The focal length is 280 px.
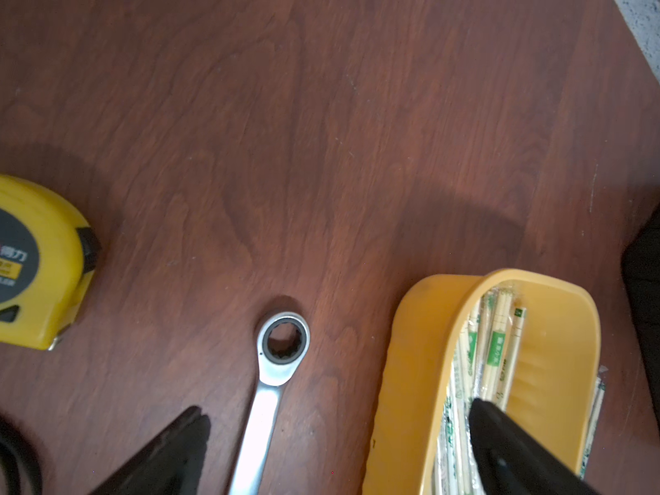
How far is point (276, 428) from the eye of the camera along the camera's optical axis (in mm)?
172

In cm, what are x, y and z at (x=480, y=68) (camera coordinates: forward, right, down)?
(22.1, 12.3, -13.7)

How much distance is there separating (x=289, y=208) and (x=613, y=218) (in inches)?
15.82

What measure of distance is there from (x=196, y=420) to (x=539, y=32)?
369 mm

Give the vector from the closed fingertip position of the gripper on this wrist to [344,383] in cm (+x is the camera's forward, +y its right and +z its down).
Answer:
(9.4, 0.5, 3.6)

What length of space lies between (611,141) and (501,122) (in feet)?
0.648

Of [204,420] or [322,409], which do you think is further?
[322,409]

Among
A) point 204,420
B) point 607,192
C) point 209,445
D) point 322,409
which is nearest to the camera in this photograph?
point 204,420

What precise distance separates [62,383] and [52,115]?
0.365ft

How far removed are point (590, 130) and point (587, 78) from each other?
0.167 feet

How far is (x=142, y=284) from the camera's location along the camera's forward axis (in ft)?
0.464

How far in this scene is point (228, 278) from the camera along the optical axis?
6.16 inches

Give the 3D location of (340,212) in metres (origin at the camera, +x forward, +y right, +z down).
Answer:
(0.180, 0.007, -0.021)

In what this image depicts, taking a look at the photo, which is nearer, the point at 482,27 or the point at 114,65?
the point at 114,65

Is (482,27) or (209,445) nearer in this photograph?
(209,445)

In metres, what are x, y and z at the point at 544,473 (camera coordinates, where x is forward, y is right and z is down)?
(0.059, 0.048, 0.048)

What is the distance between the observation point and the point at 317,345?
0.589 feet

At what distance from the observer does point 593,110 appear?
0.290 meters

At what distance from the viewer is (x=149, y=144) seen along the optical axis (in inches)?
5.47

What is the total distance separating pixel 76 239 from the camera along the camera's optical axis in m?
0.112

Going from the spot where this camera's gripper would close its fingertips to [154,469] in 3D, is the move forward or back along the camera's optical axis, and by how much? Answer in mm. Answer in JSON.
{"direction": "back", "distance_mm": 26}

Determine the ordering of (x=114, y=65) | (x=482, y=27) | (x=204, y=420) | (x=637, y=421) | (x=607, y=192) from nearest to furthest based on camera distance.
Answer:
(x=204, y=420) → (x=114, y=65) → (x=482, y=27) → (x=607, y=192) → (x=637, y=421)

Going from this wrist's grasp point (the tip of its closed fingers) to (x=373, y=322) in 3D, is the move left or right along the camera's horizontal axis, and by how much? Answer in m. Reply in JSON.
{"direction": "right", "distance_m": 0.026}

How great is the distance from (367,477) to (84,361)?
0.181m

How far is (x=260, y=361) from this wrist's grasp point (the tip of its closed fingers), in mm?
75

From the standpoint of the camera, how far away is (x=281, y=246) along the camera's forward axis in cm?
16.7

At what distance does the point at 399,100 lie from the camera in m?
0.193
